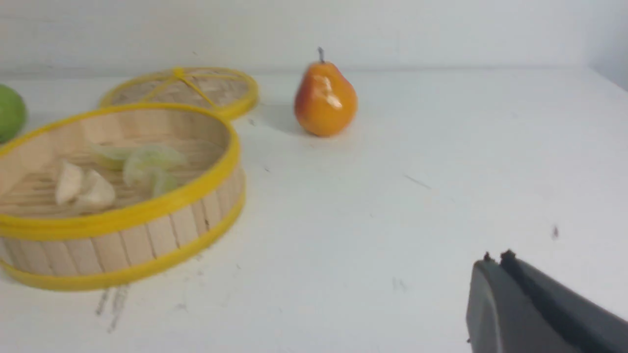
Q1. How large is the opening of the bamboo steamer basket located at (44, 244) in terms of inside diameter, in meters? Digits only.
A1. 0.21

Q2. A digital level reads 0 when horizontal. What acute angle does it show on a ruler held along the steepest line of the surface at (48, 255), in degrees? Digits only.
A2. 89

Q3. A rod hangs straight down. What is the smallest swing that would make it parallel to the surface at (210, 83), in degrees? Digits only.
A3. 79

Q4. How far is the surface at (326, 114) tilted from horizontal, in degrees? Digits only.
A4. 87

